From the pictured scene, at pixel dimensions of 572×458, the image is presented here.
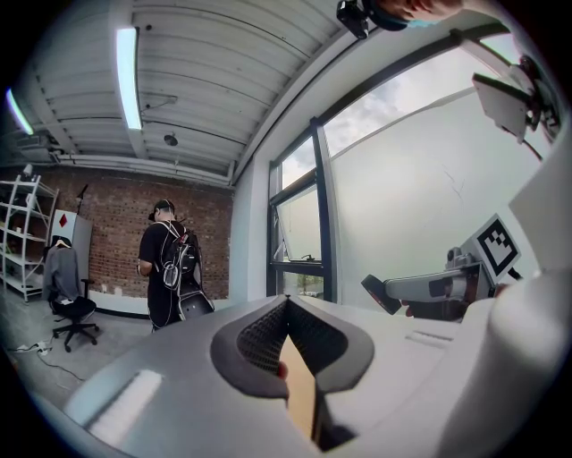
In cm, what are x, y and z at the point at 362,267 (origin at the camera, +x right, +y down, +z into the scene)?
(52.0, 26.8, 83.3)

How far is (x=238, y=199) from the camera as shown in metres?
2.349

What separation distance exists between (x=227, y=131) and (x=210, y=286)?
2.613 metres

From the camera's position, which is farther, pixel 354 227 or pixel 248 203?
pixel 248 203

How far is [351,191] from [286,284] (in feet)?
4.319

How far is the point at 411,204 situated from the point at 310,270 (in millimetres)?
886

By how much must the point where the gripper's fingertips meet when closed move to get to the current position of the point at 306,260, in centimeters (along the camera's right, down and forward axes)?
(20.6, 30.2, 131.4)

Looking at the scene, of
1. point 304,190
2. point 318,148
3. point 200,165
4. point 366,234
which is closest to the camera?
point 366,234

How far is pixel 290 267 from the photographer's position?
4.404 ft

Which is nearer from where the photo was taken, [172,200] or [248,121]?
[248,121]

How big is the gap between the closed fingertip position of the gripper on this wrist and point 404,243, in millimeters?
849

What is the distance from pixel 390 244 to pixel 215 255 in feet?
8.461

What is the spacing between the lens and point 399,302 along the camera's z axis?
0.499 ft

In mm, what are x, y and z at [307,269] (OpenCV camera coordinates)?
(190, 370, 1152)

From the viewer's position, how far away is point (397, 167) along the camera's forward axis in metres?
0.679

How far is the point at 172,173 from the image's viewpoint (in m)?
1.897

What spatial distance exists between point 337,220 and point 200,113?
2133 mm

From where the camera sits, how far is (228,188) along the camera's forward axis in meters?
2.676

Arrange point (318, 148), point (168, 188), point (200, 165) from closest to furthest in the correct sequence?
point (318, 148)
point (168, 188)
point (200, 165)

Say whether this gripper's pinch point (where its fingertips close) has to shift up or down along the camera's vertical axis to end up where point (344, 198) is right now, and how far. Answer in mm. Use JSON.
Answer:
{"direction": "up", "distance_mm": 290}

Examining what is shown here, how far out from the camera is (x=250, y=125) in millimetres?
1619

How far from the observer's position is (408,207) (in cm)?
62.3

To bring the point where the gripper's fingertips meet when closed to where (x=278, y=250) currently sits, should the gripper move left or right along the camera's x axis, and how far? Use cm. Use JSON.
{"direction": "left", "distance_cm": 11.0}

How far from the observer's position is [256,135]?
1.596m

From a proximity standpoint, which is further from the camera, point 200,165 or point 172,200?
point 200,165

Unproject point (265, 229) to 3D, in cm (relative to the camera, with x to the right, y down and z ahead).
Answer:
(-26.6, 2.1, 174.9)

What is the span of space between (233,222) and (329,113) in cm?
223.5
